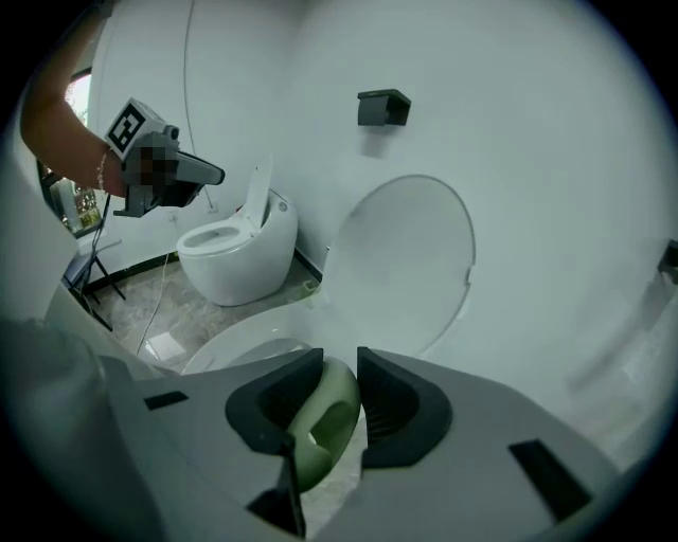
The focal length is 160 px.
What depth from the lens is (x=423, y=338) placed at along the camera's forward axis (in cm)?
30.2

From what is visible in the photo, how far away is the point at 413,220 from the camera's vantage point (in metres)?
0.298

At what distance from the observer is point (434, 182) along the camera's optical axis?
25.5cm

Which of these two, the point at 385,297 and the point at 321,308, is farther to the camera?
the point at 321,308

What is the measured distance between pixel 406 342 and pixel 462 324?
356 mm

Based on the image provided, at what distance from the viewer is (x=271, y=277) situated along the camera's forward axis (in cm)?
90.3

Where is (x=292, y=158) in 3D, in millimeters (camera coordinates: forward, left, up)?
(1005, 350, 827)

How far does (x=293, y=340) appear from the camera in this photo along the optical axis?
1.349 ft

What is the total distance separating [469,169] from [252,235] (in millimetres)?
890

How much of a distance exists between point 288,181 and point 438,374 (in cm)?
138.6

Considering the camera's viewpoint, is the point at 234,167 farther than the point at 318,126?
Yes

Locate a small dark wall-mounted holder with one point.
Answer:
(384, 106)

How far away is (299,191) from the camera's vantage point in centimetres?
105.5

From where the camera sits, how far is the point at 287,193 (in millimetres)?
1192

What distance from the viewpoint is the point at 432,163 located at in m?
0.425

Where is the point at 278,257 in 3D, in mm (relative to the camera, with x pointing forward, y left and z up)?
(847, 345, 74)

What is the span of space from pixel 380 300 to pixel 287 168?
1.248 meters

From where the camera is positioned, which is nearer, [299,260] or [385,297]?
[385,297]
